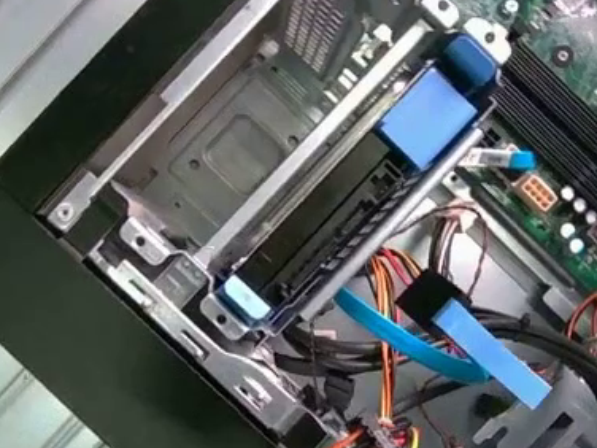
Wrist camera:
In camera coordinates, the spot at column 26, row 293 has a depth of 0.179 m.
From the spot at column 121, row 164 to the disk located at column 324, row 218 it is 0.067 m.
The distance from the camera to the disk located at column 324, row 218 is 0.207 m.
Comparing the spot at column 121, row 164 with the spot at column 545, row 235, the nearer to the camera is the spot at column 121, row 164.
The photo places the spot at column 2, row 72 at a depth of 0.351 m.
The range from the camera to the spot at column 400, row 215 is 0.215 m.
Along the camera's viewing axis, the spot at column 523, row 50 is 0.350 m out.
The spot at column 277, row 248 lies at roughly 0.205 m from the camera.
